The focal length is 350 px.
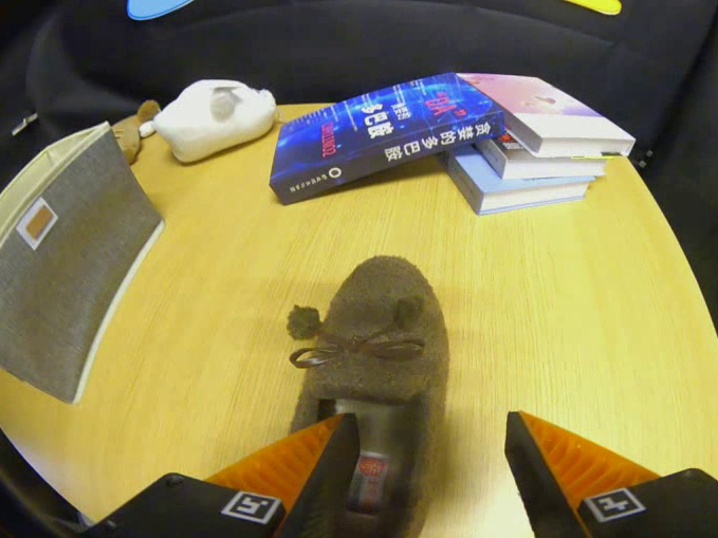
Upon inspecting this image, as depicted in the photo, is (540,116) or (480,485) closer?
(480,485)

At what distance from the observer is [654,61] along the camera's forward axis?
15.94 inches

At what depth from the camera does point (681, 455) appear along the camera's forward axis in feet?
0.479

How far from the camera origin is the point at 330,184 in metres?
0.375

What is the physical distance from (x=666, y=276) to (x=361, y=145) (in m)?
0.372

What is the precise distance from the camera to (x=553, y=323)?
253mm

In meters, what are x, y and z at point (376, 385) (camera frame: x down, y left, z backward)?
(0.067, -0.007, -0.167)

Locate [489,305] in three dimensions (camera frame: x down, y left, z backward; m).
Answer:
(0.036, -0.108, -0.275)

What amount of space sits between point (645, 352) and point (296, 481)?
29.6 cm

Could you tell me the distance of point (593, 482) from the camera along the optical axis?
2.54 inches

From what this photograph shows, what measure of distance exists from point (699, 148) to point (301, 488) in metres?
0.935

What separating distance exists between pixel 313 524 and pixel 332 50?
2.441ft

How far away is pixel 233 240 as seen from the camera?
1.206ft

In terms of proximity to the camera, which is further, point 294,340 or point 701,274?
point 701,274

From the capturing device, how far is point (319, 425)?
133 mm

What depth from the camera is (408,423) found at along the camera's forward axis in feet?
0.496
